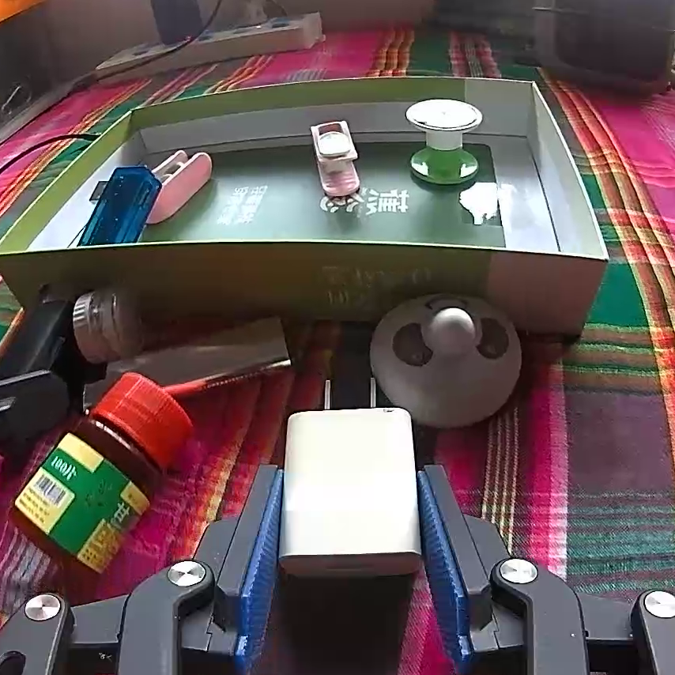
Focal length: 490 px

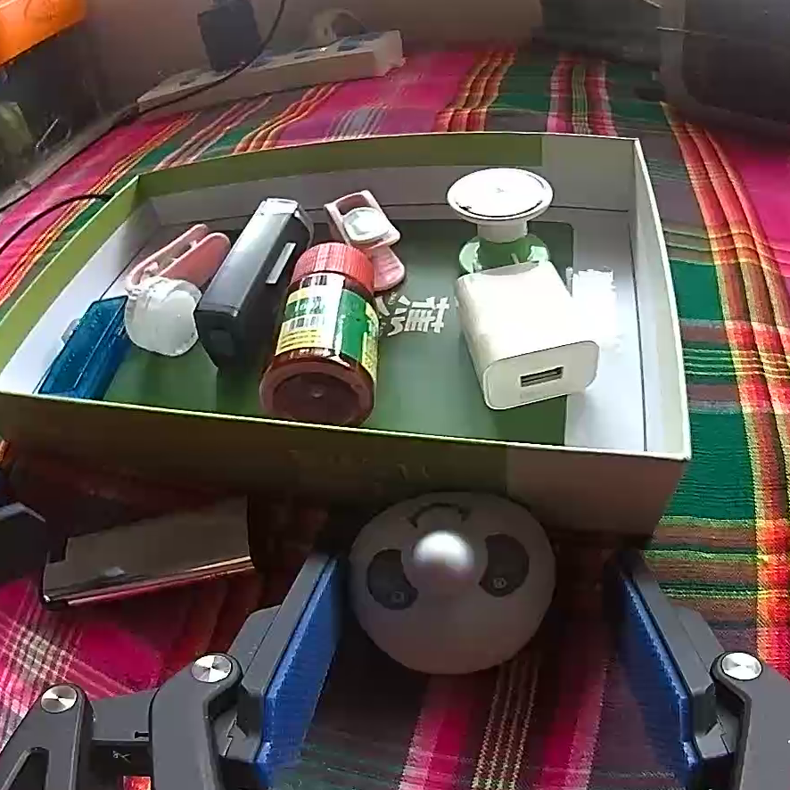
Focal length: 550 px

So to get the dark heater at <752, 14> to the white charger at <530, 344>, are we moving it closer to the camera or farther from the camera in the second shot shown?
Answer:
closer
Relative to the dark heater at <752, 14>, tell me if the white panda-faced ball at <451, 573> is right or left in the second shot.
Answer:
left
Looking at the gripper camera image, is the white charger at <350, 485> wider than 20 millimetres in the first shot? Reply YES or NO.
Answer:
YES
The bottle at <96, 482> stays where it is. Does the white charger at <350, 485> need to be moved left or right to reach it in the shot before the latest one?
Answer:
left
